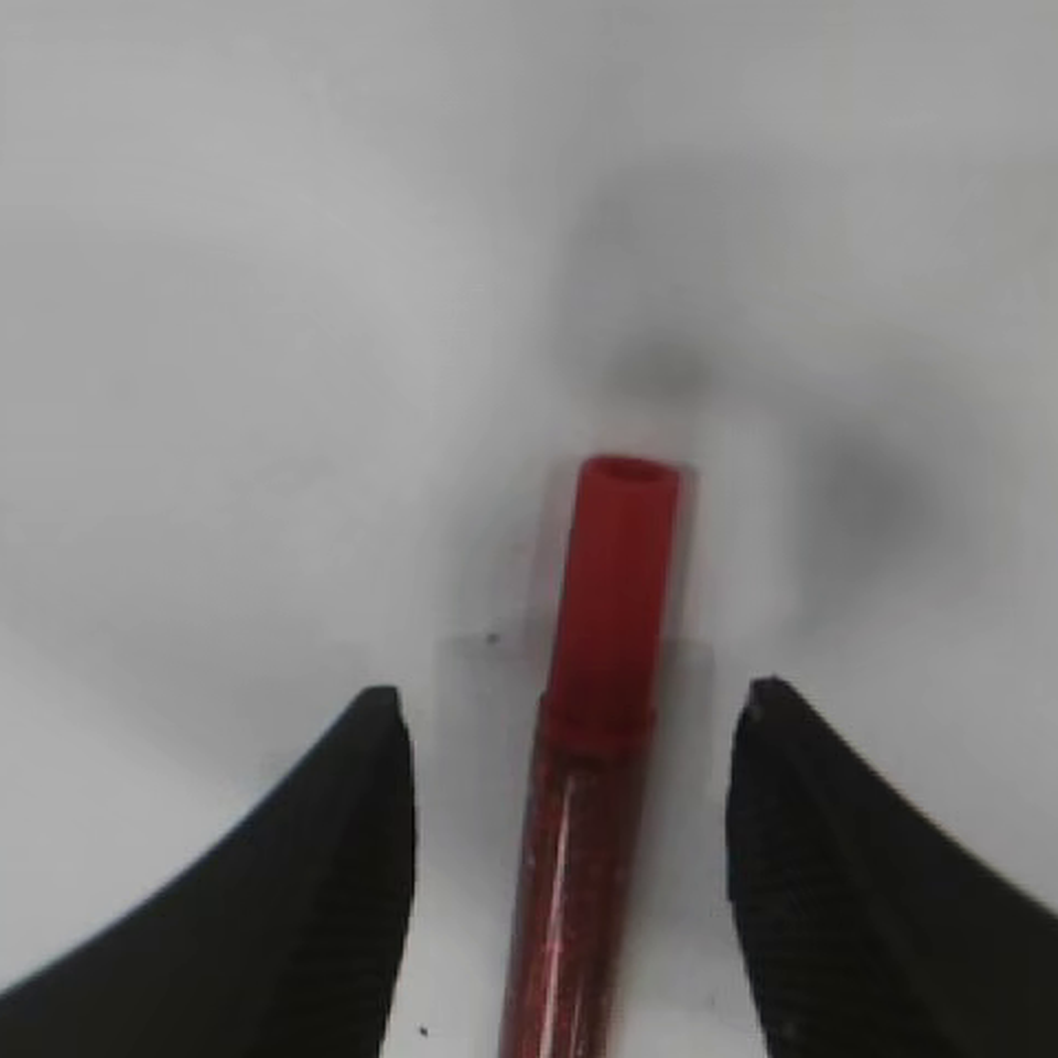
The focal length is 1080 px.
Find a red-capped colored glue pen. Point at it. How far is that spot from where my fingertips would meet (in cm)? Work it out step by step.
Where the fingertips would meet: pixel (565, 715), depth ~ 12.1 cm
Red-capped colored glue pen: pixel (598, 706), depth ~ 12.4 cm
Forward = object depth - fingertip depth = 12.4 - 12.1 = 0.3 cm
Right of the fingertips ~ 0.4 cm
Down from the fingertips ~ 0.0 cm
Distance = sqrt(forward**2 + right**2 + down**2) = sqrt(0.3**2 + 0.4**2 + 0.0**2) = 0.5 cm
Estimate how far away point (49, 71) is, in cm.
12.1
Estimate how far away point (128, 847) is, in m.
0.149
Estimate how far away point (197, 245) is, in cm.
12.5
